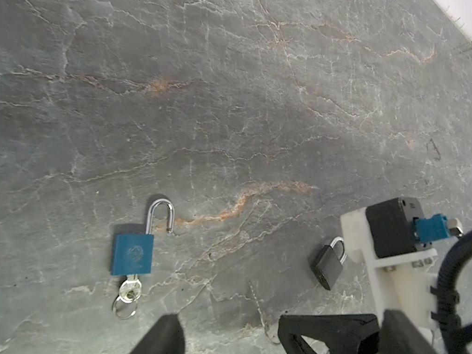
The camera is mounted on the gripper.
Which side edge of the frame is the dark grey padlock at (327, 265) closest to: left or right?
right
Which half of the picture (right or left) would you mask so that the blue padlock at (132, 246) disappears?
left
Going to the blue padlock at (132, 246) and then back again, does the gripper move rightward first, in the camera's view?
no
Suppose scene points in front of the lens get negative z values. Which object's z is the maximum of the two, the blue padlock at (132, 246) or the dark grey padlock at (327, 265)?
the blue padlock
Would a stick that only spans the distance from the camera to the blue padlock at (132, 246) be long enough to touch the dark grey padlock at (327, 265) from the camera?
no
